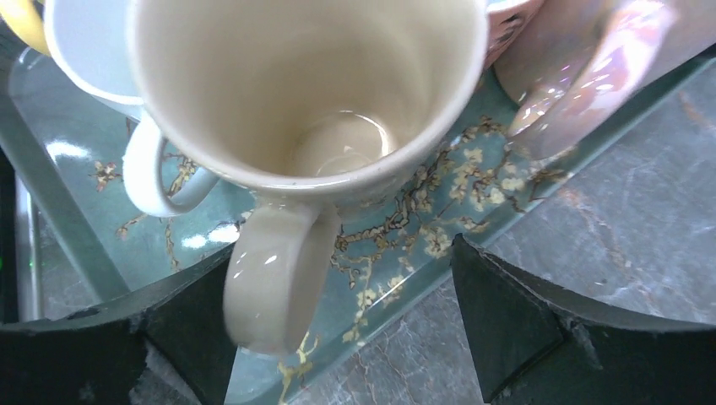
**Suppose a robot must pull the tray at (475, 187), not push it, so it ends up further off-centre in the image. Which side of the tray at (475, 187) should the gripper hold, left or right? Answer in JSON.**
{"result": "right"}

**Suppose the image is mirrored across its horizontal midline. Is the tray at (475, 187) then left or right of centre? Answer in JSON.**
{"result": "right"}

